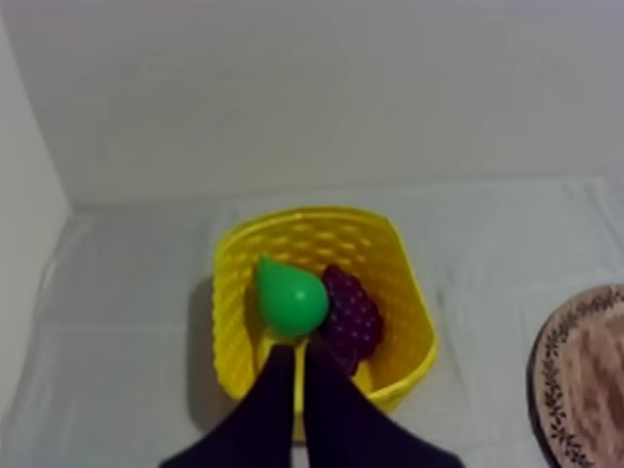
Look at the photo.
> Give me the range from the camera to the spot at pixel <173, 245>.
Looks like 63.8 centimetres.
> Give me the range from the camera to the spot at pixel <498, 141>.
Looks like 66.7 centimetres.
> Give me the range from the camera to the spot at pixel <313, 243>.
Looks like 53.4 centimetres.
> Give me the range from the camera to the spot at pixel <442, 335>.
Looks like 51.9 centimetres.
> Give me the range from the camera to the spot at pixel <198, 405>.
Looks like 47.2 centimetres.
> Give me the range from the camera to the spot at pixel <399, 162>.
Looks like 68.6 centimetres.
